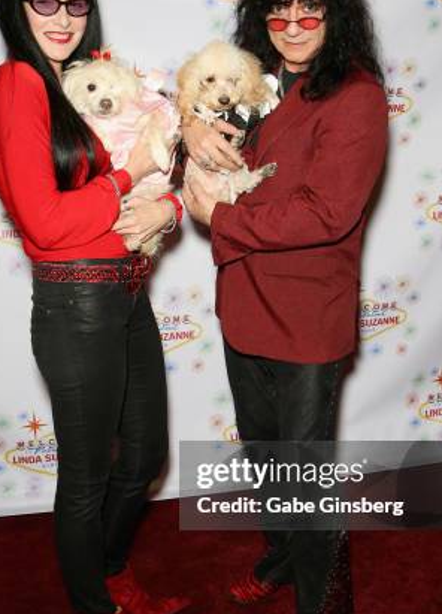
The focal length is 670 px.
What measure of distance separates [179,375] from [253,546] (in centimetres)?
79

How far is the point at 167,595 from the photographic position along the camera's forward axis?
7.67 feet

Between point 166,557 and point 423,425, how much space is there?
1.44 m

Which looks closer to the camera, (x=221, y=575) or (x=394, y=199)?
(x=221, y=575)

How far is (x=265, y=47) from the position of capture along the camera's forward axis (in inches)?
80.3

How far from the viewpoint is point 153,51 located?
258 cm

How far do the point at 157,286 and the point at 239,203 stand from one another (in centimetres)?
105

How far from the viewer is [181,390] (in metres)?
2.97

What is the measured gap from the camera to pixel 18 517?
2895 mm

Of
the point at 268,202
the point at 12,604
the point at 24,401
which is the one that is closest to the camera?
the point at 268,202

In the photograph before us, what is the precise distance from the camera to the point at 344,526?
1887 mm

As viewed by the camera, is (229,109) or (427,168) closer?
(229,109)

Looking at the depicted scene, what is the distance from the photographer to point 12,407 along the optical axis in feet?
9.26

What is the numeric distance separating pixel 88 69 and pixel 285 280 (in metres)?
0.77

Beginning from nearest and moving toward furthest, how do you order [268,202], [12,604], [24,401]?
[268,202] → [12,604] → [24,401]

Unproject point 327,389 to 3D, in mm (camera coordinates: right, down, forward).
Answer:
(287, 222, 1808)

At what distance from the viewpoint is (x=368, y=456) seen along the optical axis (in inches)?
126

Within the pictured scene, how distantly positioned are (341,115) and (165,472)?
6.19 ft

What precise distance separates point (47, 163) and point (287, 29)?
0.73 metres

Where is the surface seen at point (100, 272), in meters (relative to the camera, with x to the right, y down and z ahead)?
(-0.30, -0.09, 1.70)

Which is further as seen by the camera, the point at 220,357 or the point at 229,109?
the point at 220,357

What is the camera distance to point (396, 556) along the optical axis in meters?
2.47

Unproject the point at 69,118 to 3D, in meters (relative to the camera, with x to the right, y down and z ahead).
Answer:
(-0.36, -0.45, 1.64)
